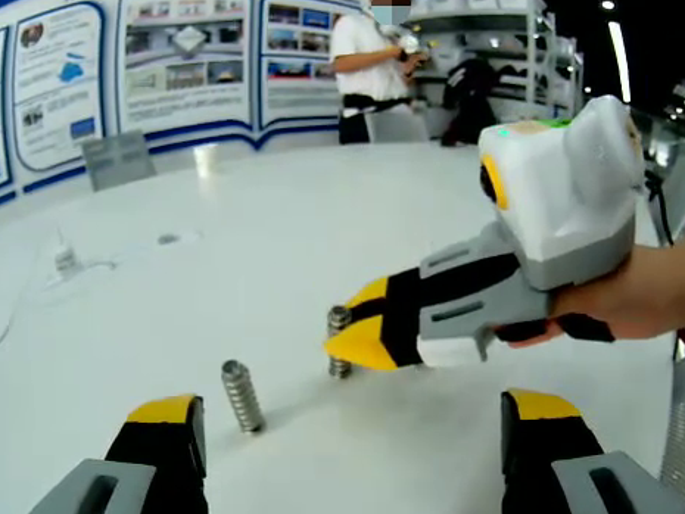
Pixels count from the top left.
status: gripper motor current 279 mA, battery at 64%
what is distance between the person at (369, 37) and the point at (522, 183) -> about 163.0 cm
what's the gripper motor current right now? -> the gripper motor current is 279 mA.
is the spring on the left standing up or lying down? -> it's standing upright on the table.
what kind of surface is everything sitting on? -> a big white table
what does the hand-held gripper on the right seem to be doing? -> gripping a small metal spring
